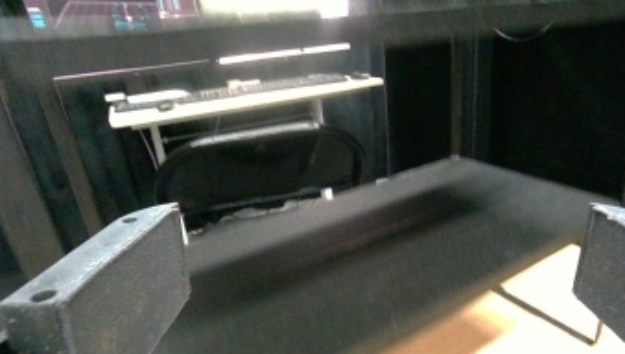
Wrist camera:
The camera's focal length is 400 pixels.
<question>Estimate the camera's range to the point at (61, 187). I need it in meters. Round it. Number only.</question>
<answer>1.9</answer>
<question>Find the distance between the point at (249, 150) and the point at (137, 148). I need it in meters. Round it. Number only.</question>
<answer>1.5</answer>
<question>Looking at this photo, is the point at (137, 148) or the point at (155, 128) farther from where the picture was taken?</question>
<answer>point at (137, 148)</answer>
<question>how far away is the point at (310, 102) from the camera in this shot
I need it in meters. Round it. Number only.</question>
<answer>1.9</answer>
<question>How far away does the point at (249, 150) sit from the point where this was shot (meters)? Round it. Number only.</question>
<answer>0.7</answer>
